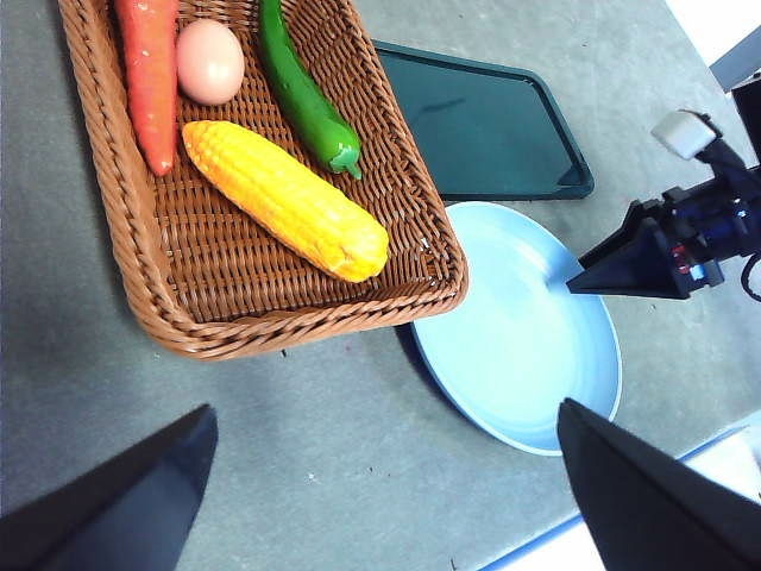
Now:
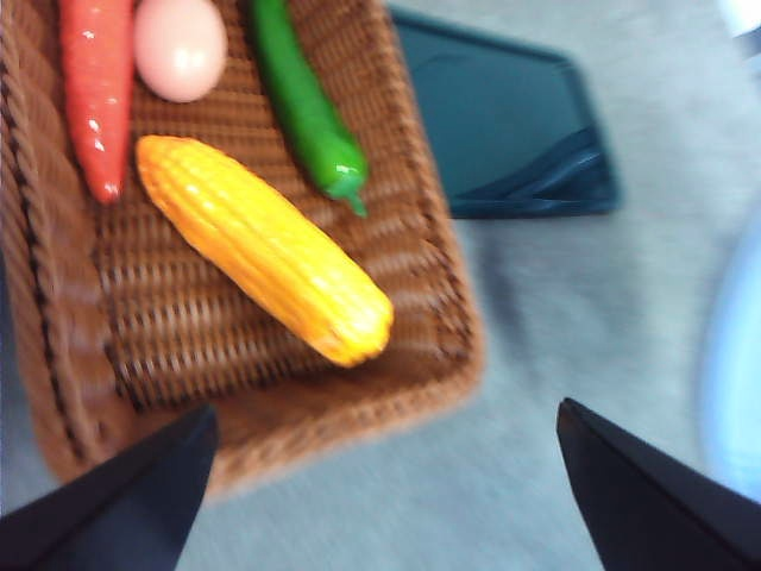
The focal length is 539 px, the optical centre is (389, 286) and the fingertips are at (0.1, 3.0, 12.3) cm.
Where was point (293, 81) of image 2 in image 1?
[297, 86]
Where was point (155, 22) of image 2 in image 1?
[192, 46]
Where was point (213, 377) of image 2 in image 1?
[252, 304]
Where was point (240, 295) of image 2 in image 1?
[269, 245]
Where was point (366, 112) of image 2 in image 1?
[356, 107]
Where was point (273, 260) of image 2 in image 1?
[294, 200]
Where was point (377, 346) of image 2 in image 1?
[380, 265]
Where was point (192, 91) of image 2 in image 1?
[220, 94]
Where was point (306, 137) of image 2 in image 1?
[310, 125]
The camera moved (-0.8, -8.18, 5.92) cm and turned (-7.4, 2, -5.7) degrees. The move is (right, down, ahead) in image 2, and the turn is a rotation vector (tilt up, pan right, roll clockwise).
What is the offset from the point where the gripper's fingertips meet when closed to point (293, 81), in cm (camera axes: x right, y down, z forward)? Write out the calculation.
Same point in image 1: (297, 86)
Lens distortion: small
Without the rotation = (297, 86) rotated by (7.4, -2, 5.7) degrees = (297, -9)
Parallax in y = -9 − 81 = -90 px
Pixels from centre = -9 − 286 = -295 px
Depth = (focal length × move down − pixels from centre × move ahead) / parallax = (539 × (-8.18) − (-295) × 5.92) / (-90) = (-4409.02 − (-1746.4)) / (-90) = -2662.62 / (-90) = 29.6 cm
Right of the camera = (x − centre x) × depth / focal length = (293 − 389) × 29.6 / 539 = -5.3 cm
Down from the camera = (y − centre y) × depth / focal length = (81 − 286) × 29.6 / 539 = -11.3 cm
From the fingertips = (right, down, depth) − fingertips = (-5.3, -11.3, 29.6) − (0.1, 3.0, 12.3) = (-5.4, -14.3, 17.3) cm
Between the fingers? no
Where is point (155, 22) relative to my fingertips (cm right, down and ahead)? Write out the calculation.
Same point in image 1: (192, 46)
Lens distortion: small
Without the rotation = (192, 46) rotated by (7.4, -2, 5.7) degrees = (186, -69)
Parallax in y = -69 − 22 = -91 px
Pixels from centre = -69 − 286 = -355 px
Depth = (focal length × move down − pixels from centre × move ahead) / parallax = (539 × (-8.18) − (-355) × 5.92) / (-91) = (-4409.02 − (-2101.6)) / (-91) = -2307.42 / (-91) = 25.4 cm
Right of the camera = (x − centre x) × depth / focal length = (155 − 389) × 25.4 / 539 = -11.0 cm
Down from the camera = (y − centre y) × depth / focal length = (22 − 286) × 25.4 / 539 = -12.4 cm
From the fingertips = (right, down, depth) − fingertips = (-11.0, -12.4, 25.4) − (0.1, 3.0, 12.3) = (-11.1, -15.4, 13.1) cm
Between the fingers? no
